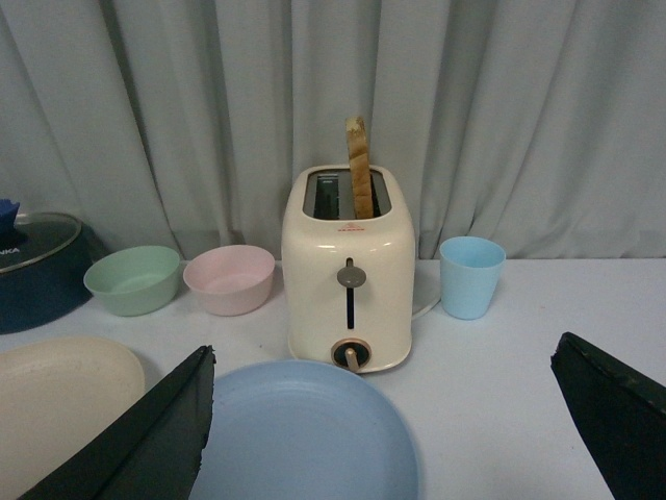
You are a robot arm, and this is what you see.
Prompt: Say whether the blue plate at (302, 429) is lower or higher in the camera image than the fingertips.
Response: Lower.

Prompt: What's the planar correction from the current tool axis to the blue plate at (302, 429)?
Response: 3.7 cm left, 25.4 cm down.

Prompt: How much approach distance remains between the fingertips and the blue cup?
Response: Approximately 32.1 cm.

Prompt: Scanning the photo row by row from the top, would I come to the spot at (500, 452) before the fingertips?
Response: No.

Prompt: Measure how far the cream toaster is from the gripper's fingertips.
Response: Approximately 25.3 cm.

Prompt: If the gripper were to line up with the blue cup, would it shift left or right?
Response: Right.

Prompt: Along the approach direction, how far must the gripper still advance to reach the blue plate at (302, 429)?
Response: Approximately 16.9 cm.

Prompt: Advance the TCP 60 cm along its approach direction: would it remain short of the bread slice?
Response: No.

